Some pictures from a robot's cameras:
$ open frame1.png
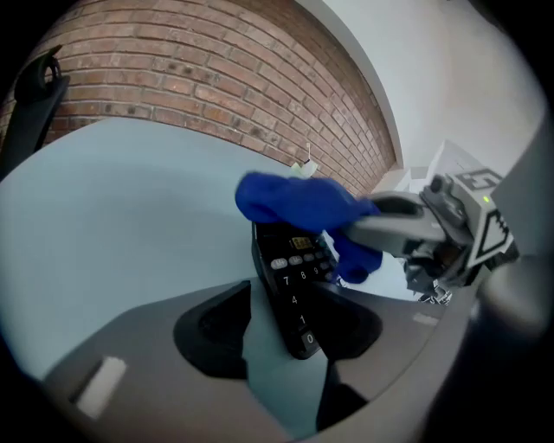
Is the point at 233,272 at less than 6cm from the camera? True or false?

False.

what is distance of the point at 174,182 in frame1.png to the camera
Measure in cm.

16.6cm.

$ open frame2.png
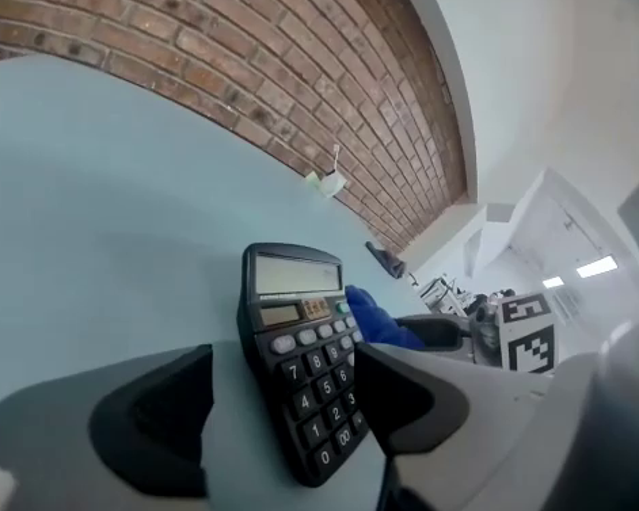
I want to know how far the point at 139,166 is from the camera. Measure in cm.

15.2cm.

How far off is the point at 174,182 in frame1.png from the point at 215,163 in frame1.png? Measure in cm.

14.0cm.

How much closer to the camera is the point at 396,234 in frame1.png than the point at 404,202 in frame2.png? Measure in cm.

109.0cm.

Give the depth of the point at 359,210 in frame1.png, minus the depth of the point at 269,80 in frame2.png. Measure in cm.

-33.0cm.

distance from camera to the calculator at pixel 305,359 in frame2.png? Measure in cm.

11.7cm.

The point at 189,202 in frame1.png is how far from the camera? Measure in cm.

15.6cm.

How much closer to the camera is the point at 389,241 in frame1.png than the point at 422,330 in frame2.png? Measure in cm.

17.4cm.

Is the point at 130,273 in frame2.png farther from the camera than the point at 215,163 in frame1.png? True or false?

False.

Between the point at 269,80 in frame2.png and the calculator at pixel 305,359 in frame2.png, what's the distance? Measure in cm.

62.7cm.

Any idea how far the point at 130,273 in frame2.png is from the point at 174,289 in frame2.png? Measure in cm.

3.0cm.

